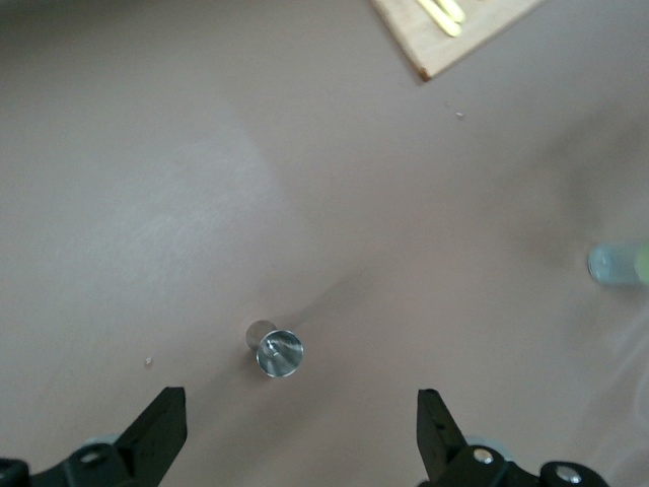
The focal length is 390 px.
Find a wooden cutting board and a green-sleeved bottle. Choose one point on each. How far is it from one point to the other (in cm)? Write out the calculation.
Wooden cutting board: at (477, 42), depth ≈ 62.1 cm
Green-sleeved bottle: at (619, 262), depth ≈ 65.5 cm
Offset across the image ≈ 43.3 cm
Depth offset = 65.5 - 62.1 = 3.4 cm
Total distance = sqrt(offset across the image^2 + depth offset^2) = sqrt(43.3^2 + 3.4^2) = 43.4 cm
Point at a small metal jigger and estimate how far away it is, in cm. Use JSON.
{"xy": [276, 351], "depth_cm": 40.8}
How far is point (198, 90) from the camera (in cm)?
49.9
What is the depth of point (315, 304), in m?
0.53
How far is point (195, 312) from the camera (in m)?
0.48
